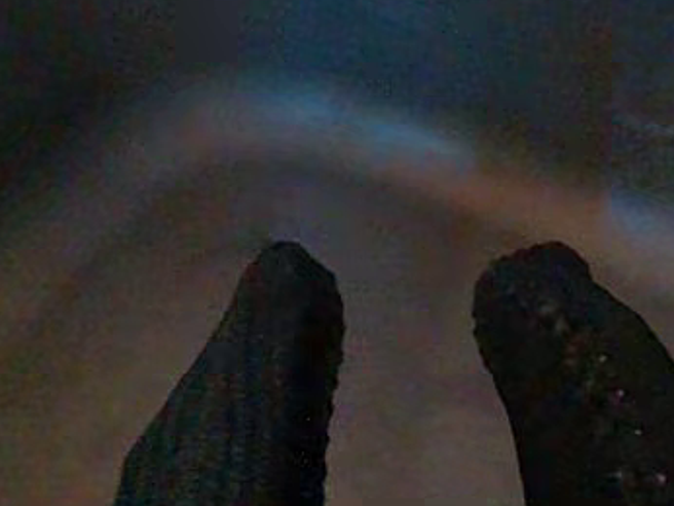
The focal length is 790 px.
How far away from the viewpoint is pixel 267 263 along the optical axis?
0.09m

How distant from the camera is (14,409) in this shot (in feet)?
0.90

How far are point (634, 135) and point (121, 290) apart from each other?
0.662ft

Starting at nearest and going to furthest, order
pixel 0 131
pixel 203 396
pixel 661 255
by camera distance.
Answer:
1. pixel 203 396
2. pixel 0 131
3. pixel 661 255

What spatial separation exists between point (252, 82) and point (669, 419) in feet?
0.92

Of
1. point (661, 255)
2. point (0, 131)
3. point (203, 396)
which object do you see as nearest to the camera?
point (203, 396)

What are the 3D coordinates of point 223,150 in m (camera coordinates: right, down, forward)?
(-0.048, -0.042, 0.325)

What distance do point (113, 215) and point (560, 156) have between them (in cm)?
17.7

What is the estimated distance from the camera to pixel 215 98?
1.049ft

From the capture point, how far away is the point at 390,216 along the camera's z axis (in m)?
0.33

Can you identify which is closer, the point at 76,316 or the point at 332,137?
the point at 76,316

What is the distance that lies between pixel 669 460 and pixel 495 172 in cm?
26.9

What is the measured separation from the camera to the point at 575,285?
0.09 meters

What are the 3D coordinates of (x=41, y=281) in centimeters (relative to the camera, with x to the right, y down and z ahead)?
(-10.8, 1.0, 28.9)

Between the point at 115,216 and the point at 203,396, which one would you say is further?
the point at 115,216

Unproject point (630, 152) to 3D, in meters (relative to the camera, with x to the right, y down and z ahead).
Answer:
(0.112, -0.038, 0.296)

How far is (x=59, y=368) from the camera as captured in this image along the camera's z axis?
28.2 cm

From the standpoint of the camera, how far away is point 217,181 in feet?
1.06

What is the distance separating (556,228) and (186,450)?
0.28 meters

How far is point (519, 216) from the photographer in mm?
324

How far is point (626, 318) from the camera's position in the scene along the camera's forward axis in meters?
0.08

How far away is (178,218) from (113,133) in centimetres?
4.2
